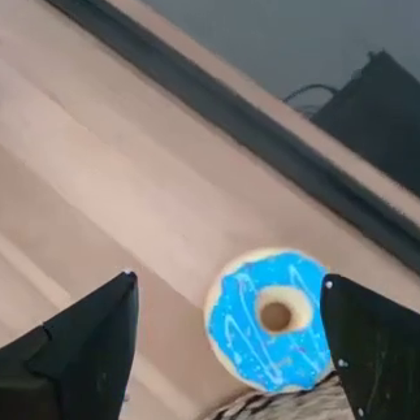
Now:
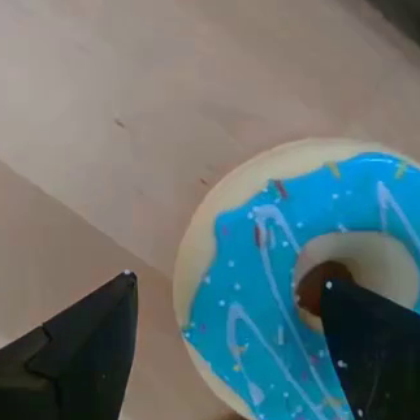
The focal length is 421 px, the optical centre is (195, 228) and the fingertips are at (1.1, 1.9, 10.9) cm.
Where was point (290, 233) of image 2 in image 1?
[253, 285]
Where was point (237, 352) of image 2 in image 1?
[229, 337]
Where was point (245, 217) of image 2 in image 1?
[233, 278]
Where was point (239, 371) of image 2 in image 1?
[230, 347]
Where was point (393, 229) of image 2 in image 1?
[296, 285]
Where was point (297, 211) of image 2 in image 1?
[255, 275]
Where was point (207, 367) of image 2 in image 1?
[216, 344]
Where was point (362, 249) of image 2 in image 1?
[285, 294]
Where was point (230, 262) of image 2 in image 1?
[227, 296]
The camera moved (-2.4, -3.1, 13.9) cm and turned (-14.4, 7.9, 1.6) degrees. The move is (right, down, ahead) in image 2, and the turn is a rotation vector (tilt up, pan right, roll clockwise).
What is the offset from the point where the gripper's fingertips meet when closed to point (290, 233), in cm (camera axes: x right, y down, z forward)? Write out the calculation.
Same point in image 1: (253, 285)
Lens distortion: small
With the camera's turn undone = (253, 285) rotated by (14.4, -7.9, -1.6) degrees = (194, 178)
Shift in x = 194 - 290 = -96 px
Pixels from centre = 194 - 195 = -1 px
Depth = (focal length * move right - pixels from centre * move ahead) / shift = (421 * (-2.4) - (-1) * 13.9) / (-96) = (-1010.4 - (-13.9)) / (-96) = -996.5 / (-96) = 10.4 cm
Right of the camera = (x - centre x) * depth / focal length = (290 - 195) * 10.4 / 421 = 2.3 cm
Down from the camera = (y - centre y) * depth / focal length = (233 - 228) * 10.4 / 421 = 0.1 cm
From the fingertips = (right, down, depth) - fingertips = (2.3, 0.1, 10.4) - (1.1, 1.9, 10.9) = (1.2, -1.8, -0.5) cm
Between the fingers? no
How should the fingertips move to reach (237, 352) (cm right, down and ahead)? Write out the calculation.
Same point in image 1: (229, 337)
Lens distortion: small
With the camera's turn undone = (229, 337) rotated by (14.4, -7.9, -1.6) degrees = (172, 228)
Shift in y = 228 - 352 = -124 px
Pixels from centre = 228 - 228 = 0 px
Depth = (focal length * move down - pixels from centre * move ahead) / shift = (421 * (-3.1) - 0 * 13.9) / (-124) = (-1305.1 - 0) / (-124) = -1305.1 / (-124) = 10.5 cm
Right of the camera = (x - centre x) * depth / focal length = (237 - 195) * 10.5 / 421 = 1.0 cm
Down from the camera = (y - centre y) * depth / focal length = (352 - 228) * 10.5 / 421 = 3.1 cm
From the fingertips = (right, down, depth) - fingertips = (1.0, 3.1, 10.5) - (1.1, 1.9, 10.9) = (-0.1, 1.2, -0.4) cm
Between the fingers? maybe
